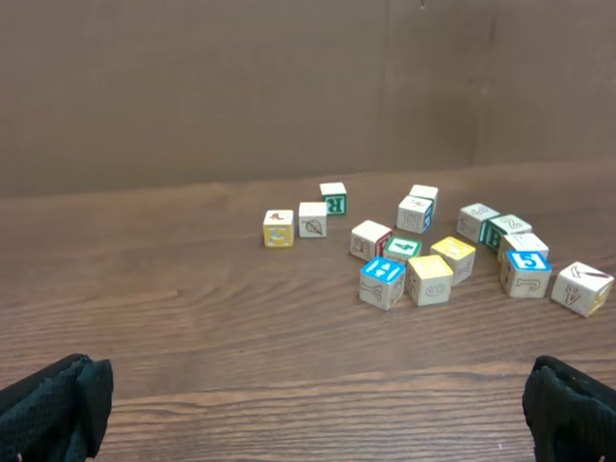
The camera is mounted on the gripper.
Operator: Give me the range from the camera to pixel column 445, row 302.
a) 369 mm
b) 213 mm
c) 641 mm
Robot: a) 369 mm
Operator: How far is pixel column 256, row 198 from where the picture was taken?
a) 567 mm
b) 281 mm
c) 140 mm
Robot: a) 567 mm
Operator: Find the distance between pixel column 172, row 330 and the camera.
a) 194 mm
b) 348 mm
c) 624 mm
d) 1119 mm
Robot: b) 348 mm
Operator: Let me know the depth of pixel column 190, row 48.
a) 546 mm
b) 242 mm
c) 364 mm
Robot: a) 546 mm
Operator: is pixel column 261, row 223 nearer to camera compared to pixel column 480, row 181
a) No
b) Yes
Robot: b) Yes
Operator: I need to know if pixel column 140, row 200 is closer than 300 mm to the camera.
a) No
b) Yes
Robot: a) No
